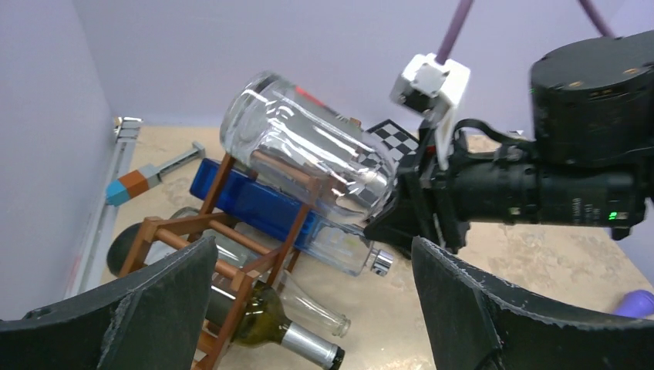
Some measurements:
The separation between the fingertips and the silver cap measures 32.6 cm.
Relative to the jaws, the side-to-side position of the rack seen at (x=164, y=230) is 16.2 cm left.
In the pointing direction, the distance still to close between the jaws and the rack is 11.0 cm.
